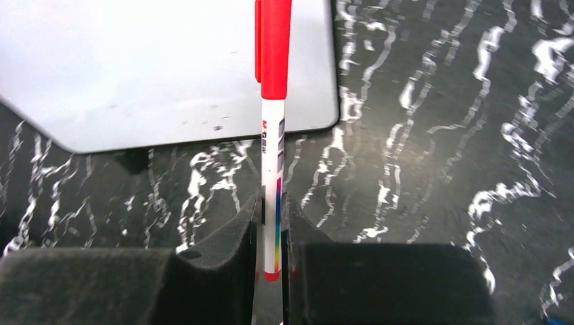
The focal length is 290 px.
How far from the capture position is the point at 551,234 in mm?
269

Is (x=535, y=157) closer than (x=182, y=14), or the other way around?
(x=182, y=14)

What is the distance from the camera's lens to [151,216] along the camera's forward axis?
331mm

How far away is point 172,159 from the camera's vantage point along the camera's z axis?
0.33 m

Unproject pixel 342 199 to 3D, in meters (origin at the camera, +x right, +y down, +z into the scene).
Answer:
(0.055, 0.034, 0.298)

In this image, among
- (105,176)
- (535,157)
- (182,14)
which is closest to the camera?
(182,14)

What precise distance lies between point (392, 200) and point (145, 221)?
0.27m

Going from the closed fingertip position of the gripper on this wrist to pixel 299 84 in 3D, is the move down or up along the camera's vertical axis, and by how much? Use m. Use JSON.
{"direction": "up", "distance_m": 0.081}

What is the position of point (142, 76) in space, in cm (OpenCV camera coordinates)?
(-11.2, -6.9, 22.6)

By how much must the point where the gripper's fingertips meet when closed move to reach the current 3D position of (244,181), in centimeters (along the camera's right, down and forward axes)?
(-3.8, -0.1, 16.5)

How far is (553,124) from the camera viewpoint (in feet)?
0.88

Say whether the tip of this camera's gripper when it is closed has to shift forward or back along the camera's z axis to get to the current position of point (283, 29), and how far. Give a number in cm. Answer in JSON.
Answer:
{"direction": "back", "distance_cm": 3.8}

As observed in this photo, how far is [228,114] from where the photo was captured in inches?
10.19

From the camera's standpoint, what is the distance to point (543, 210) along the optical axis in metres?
0.27

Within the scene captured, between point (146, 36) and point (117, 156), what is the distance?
18.9 centimetres

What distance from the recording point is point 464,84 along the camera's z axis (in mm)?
281

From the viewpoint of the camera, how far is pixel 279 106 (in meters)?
0.12

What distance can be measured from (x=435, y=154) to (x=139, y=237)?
33.0cm

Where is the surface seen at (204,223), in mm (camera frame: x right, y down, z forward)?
(-91, 63, 321)

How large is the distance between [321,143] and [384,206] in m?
0.09

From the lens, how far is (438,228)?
0.931ft

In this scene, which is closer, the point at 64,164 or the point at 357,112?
the point at 357,112

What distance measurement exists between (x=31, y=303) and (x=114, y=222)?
35.8 cm

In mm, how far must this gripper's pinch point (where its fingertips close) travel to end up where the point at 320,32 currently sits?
119

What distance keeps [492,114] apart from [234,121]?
244mm

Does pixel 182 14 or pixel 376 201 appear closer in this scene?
pixel 182 14

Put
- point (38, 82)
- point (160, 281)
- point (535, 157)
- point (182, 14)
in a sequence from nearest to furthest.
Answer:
point (160, 281) < point (182, 14) < point (38, 82) < point (535, 157)
